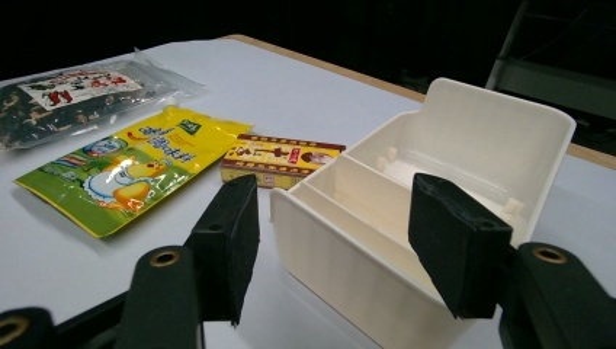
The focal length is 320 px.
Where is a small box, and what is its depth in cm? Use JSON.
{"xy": [281, 157], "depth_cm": 32.2}
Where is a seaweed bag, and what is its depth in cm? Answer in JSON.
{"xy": [71, 93], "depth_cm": 41.3}
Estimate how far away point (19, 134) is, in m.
0.357
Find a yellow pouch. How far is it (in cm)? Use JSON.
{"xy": [131, 170], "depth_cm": 30.8}
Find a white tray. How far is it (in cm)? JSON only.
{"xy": [349, 246], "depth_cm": 15.7}
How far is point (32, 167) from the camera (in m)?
0.334
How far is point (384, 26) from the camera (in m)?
1.723
